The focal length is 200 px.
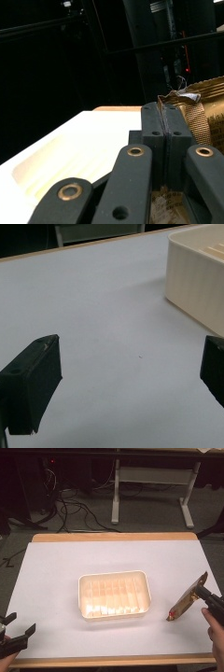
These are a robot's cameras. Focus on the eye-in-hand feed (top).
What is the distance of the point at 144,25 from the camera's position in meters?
1.527

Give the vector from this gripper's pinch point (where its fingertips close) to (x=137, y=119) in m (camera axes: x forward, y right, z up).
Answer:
(0.480, 0.052, -0.014)

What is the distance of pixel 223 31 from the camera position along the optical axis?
3.149ft

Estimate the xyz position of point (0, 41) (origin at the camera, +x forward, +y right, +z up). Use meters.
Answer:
(1.159, -0.582, 0.373)

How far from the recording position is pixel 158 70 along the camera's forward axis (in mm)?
1634

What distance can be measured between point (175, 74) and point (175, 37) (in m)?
0.353

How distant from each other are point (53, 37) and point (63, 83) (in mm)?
306

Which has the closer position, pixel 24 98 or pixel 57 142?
pixel 57 142

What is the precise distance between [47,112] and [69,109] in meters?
0.165

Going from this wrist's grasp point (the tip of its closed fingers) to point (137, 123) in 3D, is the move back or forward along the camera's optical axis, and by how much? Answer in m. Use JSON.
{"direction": "forward", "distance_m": 0.455}

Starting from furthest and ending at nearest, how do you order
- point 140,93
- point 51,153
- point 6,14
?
1. point 140,93
2. point 6,14
3. point 51,153

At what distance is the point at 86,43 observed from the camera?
61.85 inches

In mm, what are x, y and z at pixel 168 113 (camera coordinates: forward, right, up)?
(100, 29, -1)

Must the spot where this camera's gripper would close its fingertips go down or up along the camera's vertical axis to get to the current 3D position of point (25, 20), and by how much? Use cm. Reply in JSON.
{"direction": "up", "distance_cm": 53.5}

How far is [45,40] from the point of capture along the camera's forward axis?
1368mm

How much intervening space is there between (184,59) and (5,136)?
1.655m

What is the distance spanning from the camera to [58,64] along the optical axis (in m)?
1.441

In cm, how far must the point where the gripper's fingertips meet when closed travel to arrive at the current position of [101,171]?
24.5

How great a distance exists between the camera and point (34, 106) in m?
1.355

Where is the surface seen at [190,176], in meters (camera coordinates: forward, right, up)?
(0.071, 0.029, -0.024)

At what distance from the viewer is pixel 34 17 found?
4.221 ft

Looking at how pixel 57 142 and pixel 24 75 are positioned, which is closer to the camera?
pixel 57 142

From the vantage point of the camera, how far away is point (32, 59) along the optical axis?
4.336 feet

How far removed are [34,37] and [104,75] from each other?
0.543 metres

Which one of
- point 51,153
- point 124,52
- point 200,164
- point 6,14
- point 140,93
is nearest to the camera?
point 200,164

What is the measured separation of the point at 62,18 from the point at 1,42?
413mm

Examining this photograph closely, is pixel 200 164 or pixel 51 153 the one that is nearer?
pixel 200 164
